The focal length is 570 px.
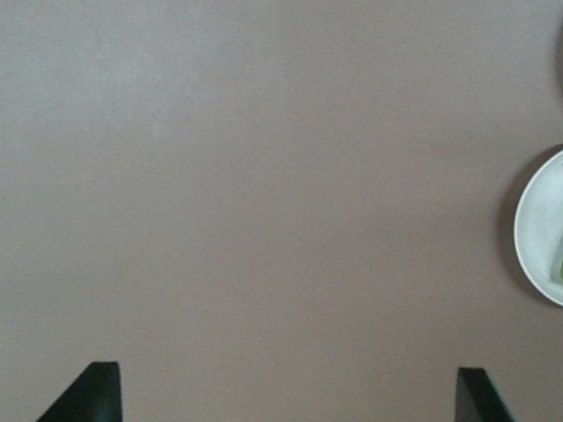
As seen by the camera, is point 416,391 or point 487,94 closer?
point 487,94

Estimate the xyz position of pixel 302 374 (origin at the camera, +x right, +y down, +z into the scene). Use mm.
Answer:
(26, 192, 685)

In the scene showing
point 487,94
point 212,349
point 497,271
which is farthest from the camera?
point 212,349

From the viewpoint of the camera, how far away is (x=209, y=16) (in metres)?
0.603

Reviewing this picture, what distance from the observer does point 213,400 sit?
0.700 meters

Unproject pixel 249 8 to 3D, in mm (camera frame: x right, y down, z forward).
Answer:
(-34, -216, 597)

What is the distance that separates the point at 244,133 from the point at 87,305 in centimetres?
27.4

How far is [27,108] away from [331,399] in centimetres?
48.0

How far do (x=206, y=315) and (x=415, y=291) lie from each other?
243mm

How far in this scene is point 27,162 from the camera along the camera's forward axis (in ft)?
2.139

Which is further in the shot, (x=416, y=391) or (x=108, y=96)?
(x=416, y=391)

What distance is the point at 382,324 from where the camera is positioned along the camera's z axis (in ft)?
2.181

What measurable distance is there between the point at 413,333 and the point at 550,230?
195mm

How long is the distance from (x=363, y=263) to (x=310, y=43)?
25.3 cm

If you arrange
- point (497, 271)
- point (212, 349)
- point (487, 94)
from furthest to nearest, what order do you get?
1. point (212, 349)
2. point (497, 271)
3. point (487, 94)

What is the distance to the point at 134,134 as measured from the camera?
2.089 feet

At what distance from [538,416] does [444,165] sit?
33.0 centimetres

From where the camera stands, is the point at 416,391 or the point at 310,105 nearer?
the point at 310,105

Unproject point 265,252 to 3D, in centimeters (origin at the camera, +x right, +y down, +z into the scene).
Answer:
(-1.7, 4.6, 65.6)

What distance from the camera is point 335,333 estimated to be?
671 mm

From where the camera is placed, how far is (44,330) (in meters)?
0.695

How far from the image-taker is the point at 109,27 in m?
0.613

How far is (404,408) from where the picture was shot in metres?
0.685
